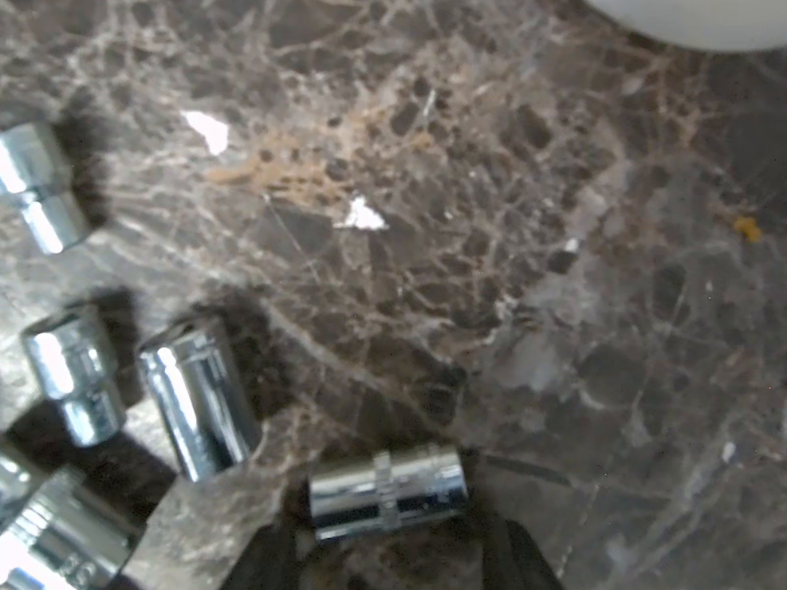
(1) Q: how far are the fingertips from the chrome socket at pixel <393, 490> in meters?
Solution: 0.010 m
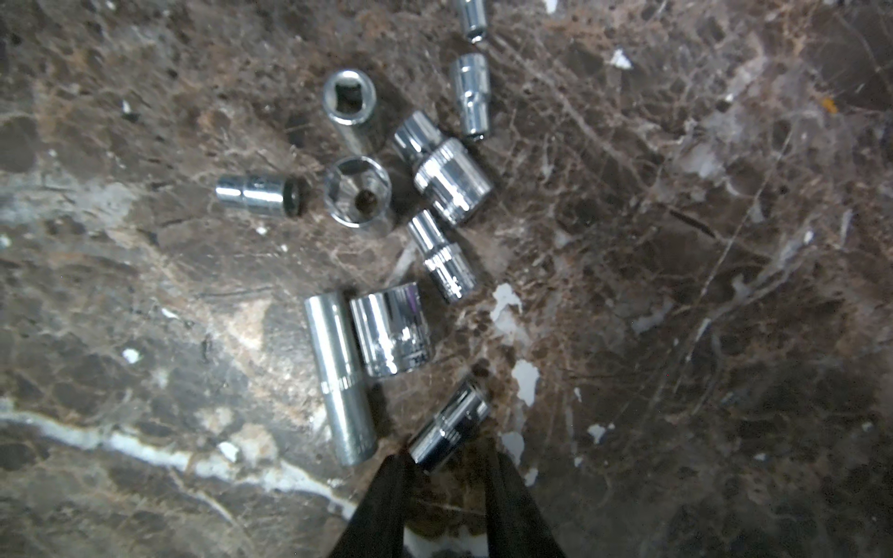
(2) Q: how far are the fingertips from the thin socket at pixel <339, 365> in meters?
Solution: 0.043 m
